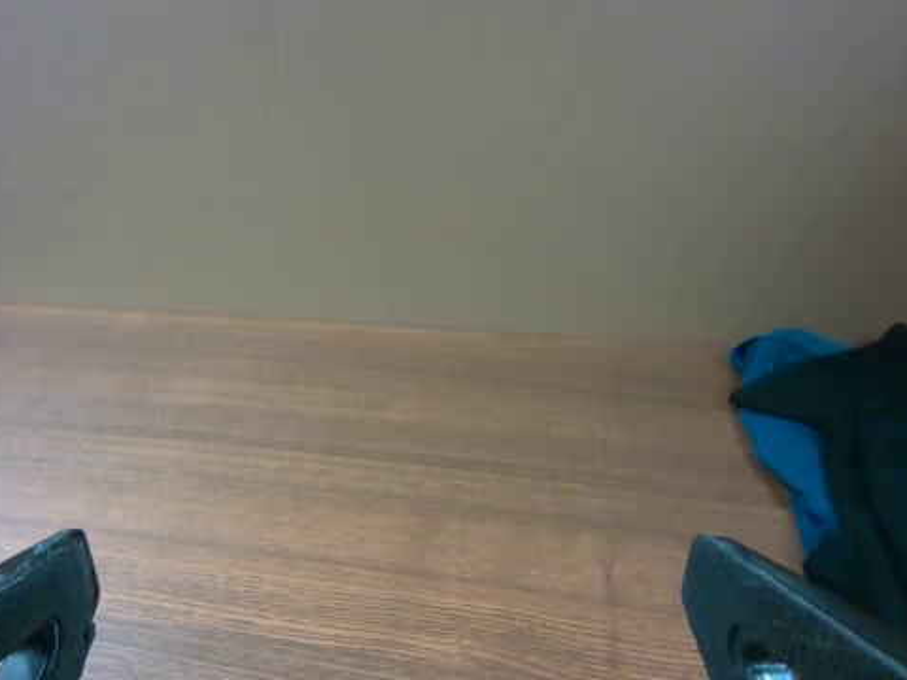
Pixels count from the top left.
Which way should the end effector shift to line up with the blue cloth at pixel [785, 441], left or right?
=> right
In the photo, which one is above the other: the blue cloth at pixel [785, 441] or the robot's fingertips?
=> the blue cloth at pixel [785, 441]
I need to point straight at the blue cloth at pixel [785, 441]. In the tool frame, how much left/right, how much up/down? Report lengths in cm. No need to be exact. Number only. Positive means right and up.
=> (27, -17)
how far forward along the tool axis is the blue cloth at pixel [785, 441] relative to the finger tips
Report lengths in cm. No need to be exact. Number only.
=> 29
